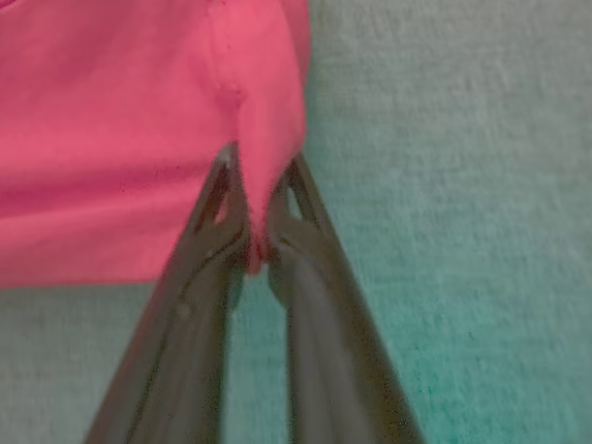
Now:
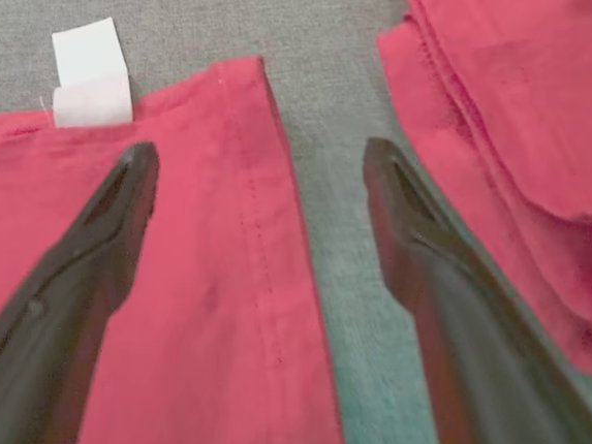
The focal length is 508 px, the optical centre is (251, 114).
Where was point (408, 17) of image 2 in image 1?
out of view
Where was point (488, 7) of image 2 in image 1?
out of view
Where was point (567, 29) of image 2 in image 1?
out of view
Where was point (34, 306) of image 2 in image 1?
on the gripper
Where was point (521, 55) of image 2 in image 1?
out of view
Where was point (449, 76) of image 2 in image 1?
out of view
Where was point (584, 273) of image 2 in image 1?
out of view
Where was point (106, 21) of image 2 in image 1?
out of view
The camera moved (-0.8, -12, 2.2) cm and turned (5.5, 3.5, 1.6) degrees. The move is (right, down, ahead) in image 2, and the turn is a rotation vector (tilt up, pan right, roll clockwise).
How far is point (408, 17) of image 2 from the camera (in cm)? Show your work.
In image 1: out of view, so can't triangulate
Depth ≈ 16.7 cm
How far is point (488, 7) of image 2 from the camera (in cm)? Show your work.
In image 1: out of view, so can't triangulate
Depth ≈ 15.0 cm
